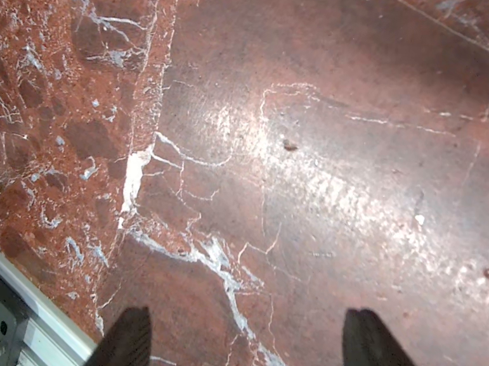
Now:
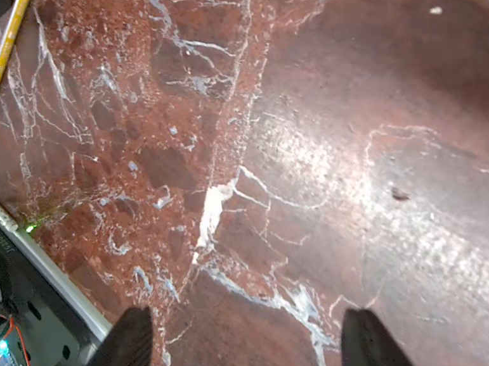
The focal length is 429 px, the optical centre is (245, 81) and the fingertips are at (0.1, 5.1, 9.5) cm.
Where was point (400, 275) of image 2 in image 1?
[293, 218]
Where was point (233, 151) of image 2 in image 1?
[149, 118]
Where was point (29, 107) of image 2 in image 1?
out of view
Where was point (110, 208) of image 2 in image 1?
[41, 183]
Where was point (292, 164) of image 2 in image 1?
[200, 126]
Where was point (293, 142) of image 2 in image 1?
[200, 105]
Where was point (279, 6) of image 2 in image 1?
out of view
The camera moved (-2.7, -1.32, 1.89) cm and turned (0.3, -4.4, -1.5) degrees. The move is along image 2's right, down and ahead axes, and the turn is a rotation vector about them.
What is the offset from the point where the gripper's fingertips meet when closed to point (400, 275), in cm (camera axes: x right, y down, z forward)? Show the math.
In image 1: (293, 218)
Lens distortion: small
Corrected for the turn = (293, 218) rotated by (-0.3, 4.4, 1.5) degrees = (323, 224)
Parallax in x = 323 - 400 = -77 px
Pixels from centre = 323 - 245 = 78 px
Depth = (focal length * move right - pixels from centre * move ahead) / parallax = (429 * (-2.7) - 78 * 1.89) / (-77) = (-1158.3 - 147.42) / (-77) = -1305.72 / (-77) = 17.0 cm
Right of the camera ≈ 6.1 cm
Down from the camera ≈ 7.2 cm
Offset = (right, down, depth) - fingertips = (6.1, 7.2, 17.0) - (0.1, 5.1, 9.5) = (6.0, 2.1, 7.5) cm
If I closed now, would that point be between the fingertips? no
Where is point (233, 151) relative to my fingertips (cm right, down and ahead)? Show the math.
In image 1: (149, 118)
Lens distortion: small
Corrected for the turn = (149, 118) rotated by (-0.3, 4.4, 1.5) degrees = (182, 118)
Parallax in x = 182 - 233 = -51 px
Pixels from centre = 182 - 245 = -63 px
Depth = (focal length * move right - pixels from centre * move ahead) / parallax = (429 * (-2.7) - (-63) * 1.89) / (-51) = (-1158.3 - (-119.07)) / (-51) = -1039.23 / (-51) = 20.4 cm
Right of the camera ≈ -0.6 cm
Down from the camera ≈ 3.1 cm
Offset = (right, down, depth) - fingertips = (-0.6, 3.1, 20.4) - (0.1, 5.1, 9.5) = (-0.7, -2.0, 10.9) cm
If I closed now, would that point be between the fingertips? no
